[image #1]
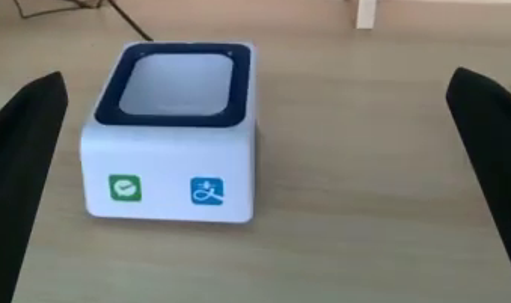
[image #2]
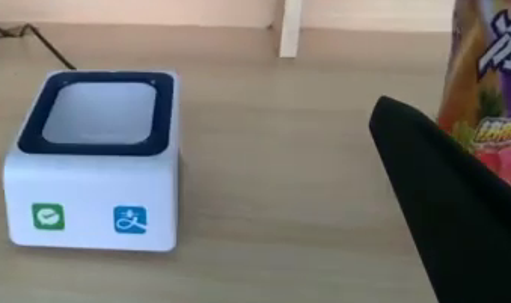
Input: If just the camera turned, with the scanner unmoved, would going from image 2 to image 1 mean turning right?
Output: No
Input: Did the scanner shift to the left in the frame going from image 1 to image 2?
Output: Yes
